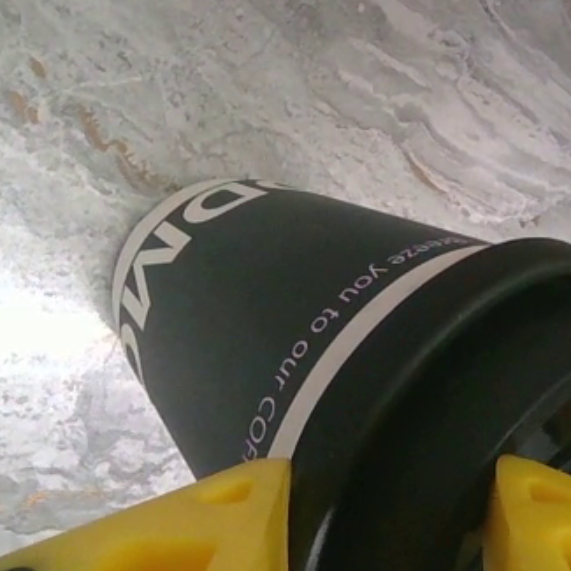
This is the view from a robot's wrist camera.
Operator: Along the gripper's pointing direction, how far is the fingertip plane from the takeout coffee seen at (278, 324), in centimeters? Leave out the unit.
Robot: 2.7
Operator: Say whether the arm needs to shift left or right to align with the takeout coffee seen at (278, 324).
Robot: left
